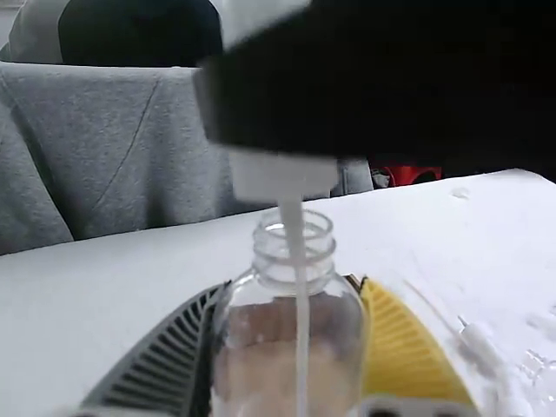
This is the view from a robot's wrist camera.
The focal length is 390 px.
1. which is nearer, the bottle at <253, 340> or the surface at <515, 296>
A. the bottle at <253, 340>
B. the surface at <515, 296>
A
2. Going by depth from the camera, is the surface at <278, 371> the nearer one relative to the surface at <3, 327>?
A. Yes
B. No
A
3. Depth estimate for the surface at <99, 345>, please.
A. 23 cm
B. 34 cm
B
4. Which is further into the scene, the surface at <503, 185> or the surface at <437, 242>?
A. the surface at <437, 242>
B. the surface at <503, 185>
B
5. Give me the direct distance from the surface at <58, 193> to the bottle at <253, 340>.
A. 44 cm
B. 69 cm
A
